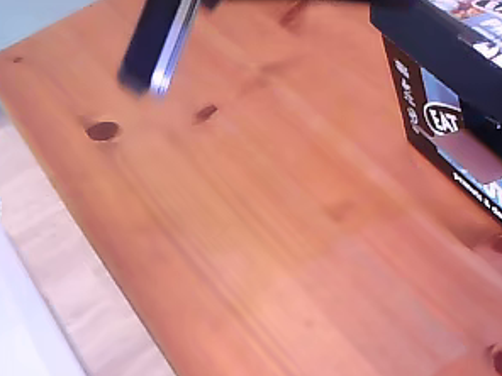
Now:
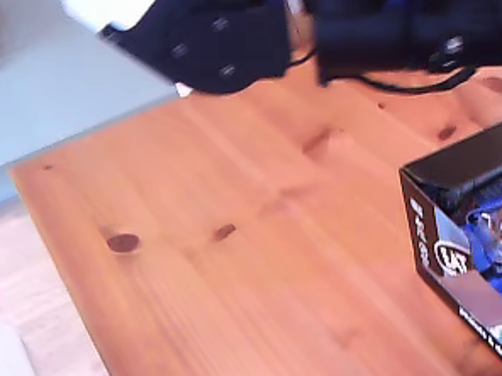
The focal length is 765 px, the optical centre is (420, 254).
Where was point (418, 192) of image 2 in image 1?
[402, 53]
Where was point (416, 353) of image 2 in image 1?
[411, 220]
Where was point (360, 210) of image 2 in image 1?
[344, 81]
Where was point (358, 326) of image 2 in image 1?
[351, 198]
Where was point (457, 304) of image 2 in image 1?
[450, 167]
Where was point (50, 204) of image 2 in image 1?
[23, 97]
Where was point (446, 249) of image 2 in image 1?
[436, 110]
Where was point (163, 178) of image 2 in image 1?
hidden
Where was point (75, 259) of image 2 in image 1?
[55, 152]
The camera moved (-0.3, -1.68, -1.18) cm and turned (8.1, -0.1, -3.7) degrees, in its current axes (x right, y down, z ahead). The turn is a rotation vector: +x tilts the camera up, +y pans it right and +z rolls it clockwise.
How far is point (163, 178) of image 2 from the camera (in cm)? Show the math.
Match in image 1: hidden, so can't triangulate
Depth ≈ 70.2 cm
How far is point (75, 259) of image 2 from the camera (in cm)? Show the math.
Match in image 1: (55, 152)
Lens distortion: small
Corrected for the turn = (55, 152) rotated by (-8.1, 0.1, 3.7) degrees = (64, 238)
Disparity in y = 238 - 259 = -21 px
Pixels from centre = 238 - 254 = -16 px
Depth = (focal length * move down - pixels from centre * move ahead) / disparity = (765 * (-1.68) - (-16) * (-1.18)) / (-21) = (-1285.2 - 18.88) / (-21) = -1304.08 / (-21) = 62.1 cm
